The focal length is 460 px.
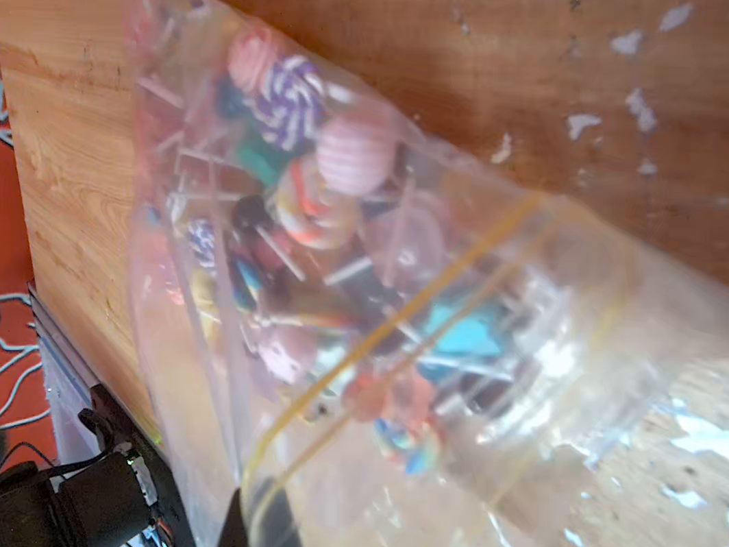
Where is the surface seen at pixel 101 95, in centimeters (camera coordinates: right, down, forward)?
(-17.1, -10.9, 26.5)

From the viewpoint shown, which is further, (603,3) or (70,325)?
(70,325)

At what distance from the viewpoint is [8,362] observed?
21.01 inches

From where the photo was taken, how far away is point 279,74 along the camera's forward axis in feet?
0.487

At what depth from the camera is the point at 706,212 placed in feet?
0.370

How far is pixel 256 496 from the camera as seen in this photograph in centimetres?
8.7

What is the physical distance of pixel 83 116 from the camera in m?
0.287

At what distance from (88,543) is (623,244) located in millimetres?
382

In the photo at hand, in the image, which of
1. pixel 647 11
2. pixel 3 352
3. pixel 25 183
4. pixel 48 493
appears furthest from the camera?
pixel 3 352

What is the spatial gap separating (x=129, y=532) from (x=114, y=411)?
9.4 centimetres

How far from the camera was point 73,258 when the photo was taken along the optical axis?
375 mm

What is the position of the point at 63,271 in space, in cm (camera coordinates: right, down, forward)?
(-29.7, -0.1, 40.2)

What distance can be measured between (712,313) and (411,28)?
0.096m

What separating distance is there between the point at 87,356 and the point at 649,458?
0.448 meters

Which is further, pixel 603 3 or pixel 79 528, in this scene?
pixel 79 528

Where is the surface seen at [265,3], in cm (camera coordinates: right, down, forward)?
(-3.8, -9.6, 16.6)

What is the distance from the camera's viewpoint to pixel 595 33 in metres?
0.114

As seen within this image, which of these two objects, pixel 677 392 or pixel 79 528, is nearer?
pixel 677 392

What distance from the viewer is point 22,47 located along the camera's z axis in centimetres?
33.4

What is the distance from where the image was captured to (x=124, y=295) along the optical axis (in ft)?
1.034

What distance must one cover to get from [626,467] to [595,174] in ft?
0.230

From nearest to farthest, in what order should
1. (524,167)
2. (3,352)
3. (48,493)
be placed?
(524,167) < (48,493) < (3,352)

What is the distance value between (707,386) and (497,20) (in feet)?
0.301
